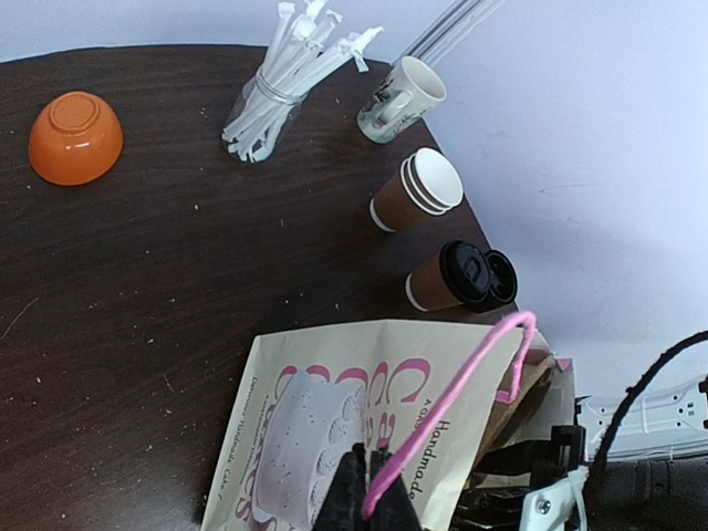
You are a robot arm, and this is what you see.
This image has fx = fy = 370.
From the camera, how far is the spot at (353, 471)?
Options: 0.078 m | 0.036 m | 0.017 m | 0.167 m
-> 0.078 m
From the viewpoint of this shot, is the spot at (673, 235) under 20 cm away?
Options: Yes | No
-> No
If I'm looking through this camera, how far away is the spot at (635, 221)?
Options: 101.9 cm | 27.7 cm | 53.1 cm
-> 53.1 cm
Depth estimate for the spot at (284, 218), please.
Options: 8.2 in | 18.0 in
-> 18.0 in
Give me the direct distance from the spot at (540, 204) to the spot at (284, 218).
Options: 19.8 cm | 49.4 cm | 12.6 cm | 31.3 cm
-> 49.4 cm
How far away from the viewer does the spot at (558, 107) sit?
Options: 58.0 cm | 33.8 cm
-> 58.0 cm
